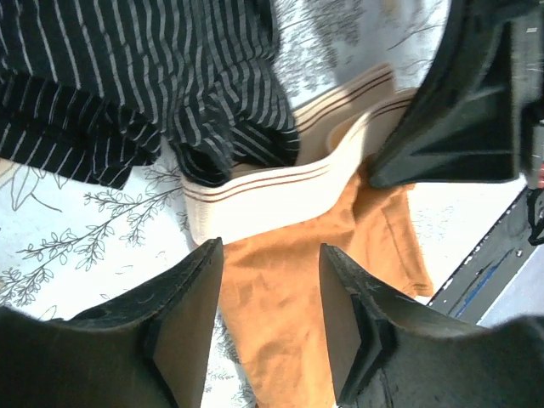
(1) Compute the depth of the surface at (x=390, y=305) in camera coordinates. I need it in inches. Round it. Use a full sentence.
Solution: In this image, the depth of the surface at (x=390, y=305) is roughly 3 in.
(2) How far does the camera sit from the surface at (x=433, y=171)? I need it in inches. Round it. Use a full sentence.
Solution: From the viewpoint of this photo, the surface at (x=433, y=171) is 8 in away.
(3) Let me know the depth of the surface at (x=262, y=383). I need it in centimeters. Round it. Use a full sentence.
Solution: The camera sees the surface at (x=262, y=383) at a depth of 22 cm.
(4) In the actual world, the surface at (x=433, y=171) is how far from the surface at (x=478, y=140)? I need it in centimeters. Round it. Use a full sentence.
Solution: The vector from the surface at (x=433, y=171) to the surface at (x=478, y=140) has a length of 3 cm.
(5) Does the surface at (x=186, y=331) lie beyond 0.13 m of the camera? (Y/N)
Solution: N
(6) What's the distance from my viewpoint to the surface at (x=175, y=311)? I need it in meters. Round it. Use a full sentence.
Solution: Looking through the camera, the surface at (x=175, y=311) is about 0.08 m away.
